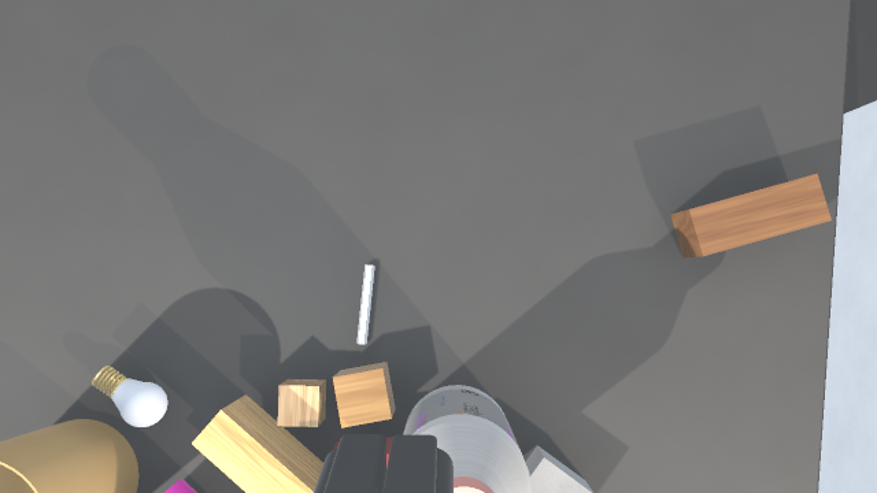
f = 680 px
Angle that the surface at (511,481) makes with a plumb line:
33°
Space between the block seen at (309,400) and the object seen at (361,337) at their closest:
2.8 cm
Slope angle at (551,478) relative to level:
0°
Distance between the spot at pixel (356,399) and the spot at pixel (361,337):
3.8 cm
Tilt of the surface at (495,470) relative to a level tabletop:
57°
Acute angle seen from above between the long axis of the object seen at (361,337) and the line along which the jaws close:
85°
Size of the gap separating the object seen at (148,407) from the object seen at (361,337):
11.1 cm
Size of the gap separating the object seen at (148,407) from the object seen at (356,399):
9.7 cm
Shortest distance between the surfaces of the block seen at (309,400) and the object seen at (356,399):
0.9 cm
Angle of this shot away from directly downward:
2°
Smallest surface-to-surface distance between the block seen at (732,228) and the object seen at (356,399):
18.2 cm
